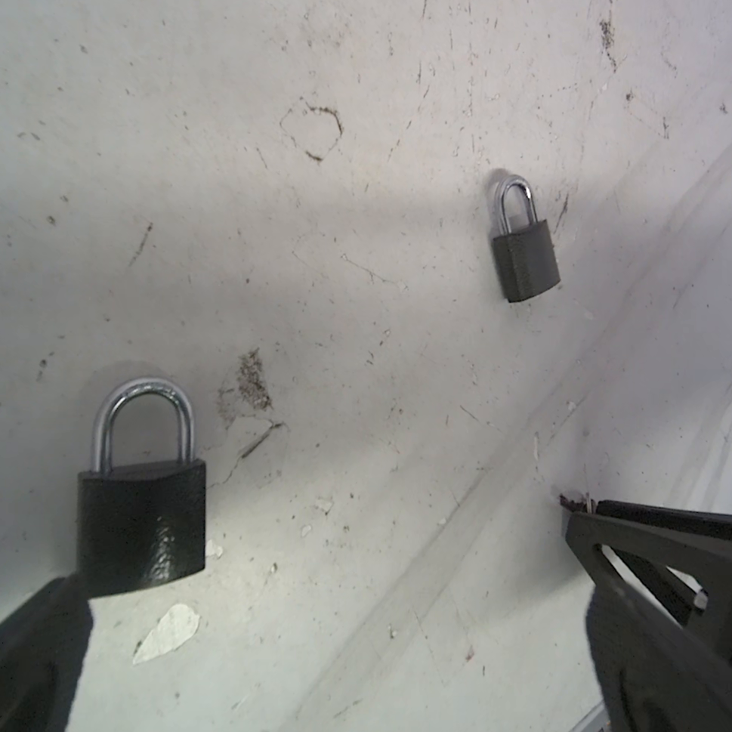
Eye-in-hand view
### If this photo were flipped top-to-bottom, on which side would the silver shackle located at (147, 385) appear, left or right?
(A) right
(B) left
B

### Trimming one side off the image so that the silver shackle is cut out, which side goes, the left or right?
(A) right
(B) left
B

